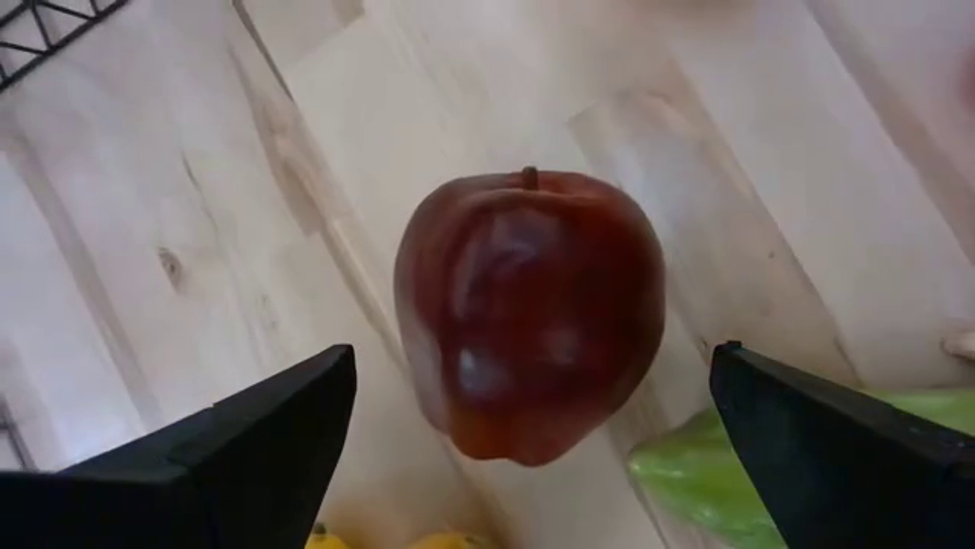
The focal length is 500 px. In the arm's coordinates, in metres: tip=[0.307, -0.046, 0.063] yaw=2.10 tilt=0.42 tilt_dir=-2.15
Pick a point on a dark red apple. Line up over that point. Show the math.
Dark red apple: pixel (530, 290)
Where the gripper would land: (539, 362)
Offset right in the image ≈ -0.002 m
Offset up in the image ≈ 0.016 m
Image right, in the arm's axes = (cos(yaw), sin(yaw)) = (cos(2.10), sin(2.10)) = (-0.505, 0.863)
Image up, in the arm's axes = (-sin(yaw), cos(yaw)) = (-0.863, -0.505)
Move = offset right · image right + offset up · image up = -0.002 · (-0.505, 0.863) + 0.016 · (-0.863, -0.505) = (-0.013, -0.010) m
New position = tip + move = (0.307, -0.046) + (-0.013, -0.010) = (0.294, -0.056) m
Distance to move = √((-0.013)² + (-0.010)²) = 0.016 m
Lined up before the move (within 0.02 m)? 0.016 < 0.02, so yes
